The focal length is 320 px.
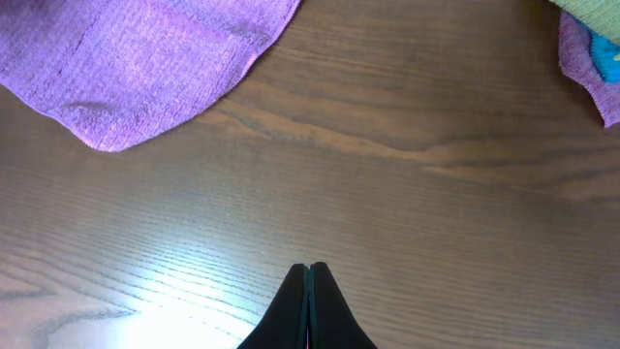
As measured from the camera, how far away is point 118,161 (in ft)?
0.969

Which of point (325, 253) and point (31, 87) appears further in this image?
point (31, 87)

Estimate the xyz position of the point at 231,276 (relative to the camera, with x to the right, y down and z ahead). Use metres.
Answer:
(-0.068, 0.092, 0.280)

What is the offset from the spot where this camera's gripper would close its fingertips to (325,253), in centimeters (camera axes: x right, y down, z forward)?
(1.6, 3.6, 18.2)

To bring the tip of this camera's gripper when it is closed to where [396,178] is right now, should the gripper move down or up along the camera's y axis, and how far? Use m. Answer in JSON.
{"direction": "up", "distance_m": 0.030}

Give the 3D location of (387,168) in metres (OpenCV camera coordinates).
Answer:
(0.072, -0.004, 0.281)

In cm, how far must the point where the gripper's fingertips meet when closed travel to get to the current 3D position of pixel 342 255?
18.7

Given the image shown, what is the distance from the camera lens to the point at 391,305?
0.883 ft

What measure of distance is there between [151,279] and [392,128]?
0.846ft

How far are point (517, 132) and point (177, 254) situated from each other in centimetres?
32.4

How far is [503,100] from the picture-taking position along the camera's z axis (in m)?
0.280

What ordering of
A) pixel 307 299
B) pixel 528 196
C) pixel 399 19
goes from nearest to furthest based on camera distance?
pixel 307 299 < pixel 528 196 < pixel 399 19

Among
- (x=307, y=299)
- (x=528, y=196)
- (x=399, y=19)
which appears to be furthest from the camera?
(x=399, y=19)

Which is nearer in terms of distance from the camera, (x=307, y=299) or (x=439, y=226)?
(x=307, y=299)

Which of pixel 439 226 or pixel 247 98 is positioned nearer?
pixel 439 226

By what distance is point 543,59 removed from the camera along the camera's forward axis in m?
0.281

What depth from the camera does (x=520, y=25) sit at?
0.285 m

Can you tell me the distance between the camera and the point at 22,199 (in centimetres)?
29.8

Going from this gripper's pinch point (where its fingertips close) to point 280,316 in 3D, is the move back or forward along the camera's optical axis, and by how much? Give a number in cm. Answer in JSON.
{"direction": "back", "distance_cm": 3.2}

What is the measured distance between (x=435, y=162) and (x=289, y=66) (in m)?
0.160

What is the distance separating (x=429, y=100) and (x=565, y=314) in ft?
0.700

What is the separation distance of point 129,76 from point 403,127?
26.1cm

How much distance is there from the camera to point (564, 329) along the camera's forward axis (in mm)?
260

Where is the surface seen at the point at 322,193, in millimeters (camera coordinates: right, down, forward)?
(14, 18, 282)

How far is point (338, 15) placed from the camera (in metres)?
0.297

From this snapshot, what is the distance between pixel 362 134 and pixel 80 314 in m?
0.305

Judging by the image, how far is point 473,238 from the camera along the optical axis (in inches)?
10.66
